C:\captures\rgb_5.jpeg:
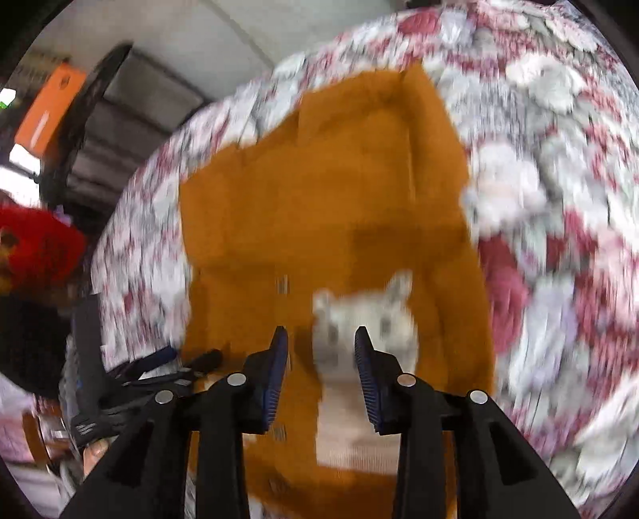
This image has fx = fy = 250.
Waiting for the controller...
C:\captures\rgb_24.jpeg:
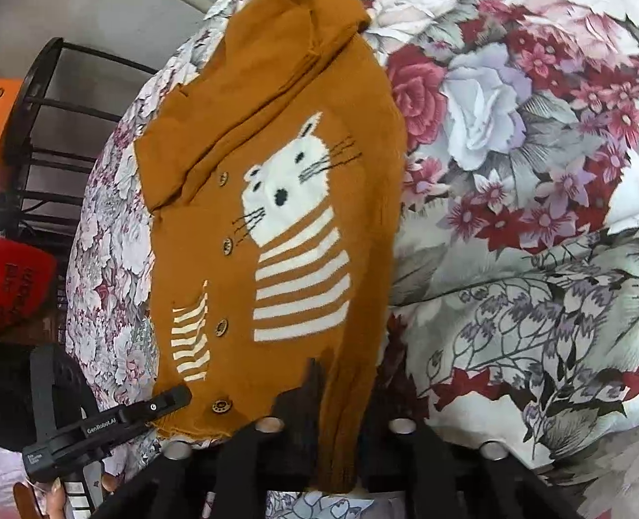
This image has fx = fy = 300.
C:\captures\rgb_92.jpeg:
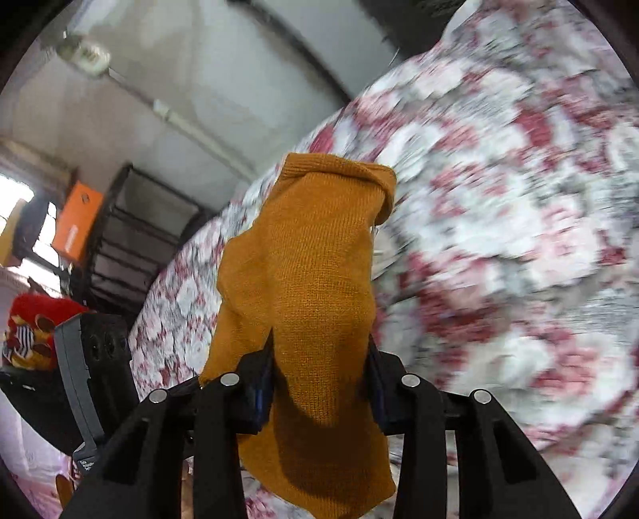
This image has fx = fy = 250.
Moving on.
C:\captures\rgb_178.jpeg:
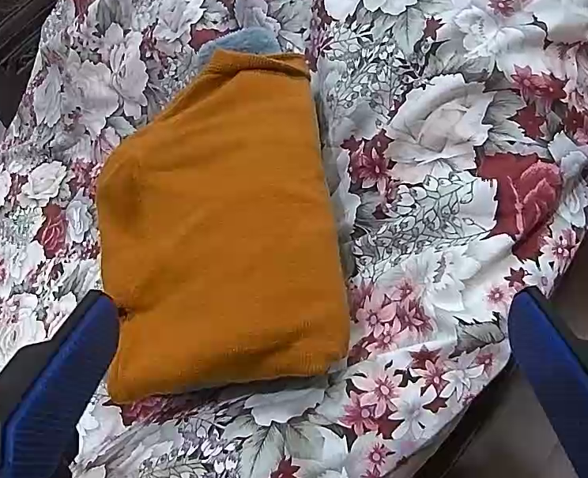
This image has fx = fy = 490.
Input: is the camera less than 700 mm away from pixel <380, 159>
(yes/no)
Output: yes
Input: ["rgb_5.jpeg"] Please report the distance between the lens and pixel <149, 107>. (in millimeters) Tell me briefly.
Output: It's about 637 mm away.
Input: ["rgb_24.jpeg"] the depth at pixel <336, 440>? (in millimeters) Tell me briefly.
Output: Its depth is about 79 mm.
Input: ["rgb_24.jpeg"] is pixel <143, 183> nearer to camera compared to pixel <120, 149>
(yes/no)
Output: yes
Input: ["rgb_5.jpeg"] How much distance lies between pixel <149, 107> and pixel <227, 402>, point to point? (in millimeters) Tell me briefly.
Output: That's roughly 1101 mm.
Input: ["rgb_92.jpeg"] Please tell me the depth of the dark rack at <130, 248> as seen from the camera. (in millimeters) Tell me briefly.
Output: Close to 1024 mm.
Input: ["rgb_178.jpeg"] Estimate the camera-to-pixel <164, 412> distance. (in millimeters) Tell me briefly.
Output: That's 334 mm.
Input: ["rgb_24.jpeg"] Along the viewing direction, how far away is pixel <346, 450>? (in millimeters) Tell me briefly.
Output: About 76 mm from the camera.
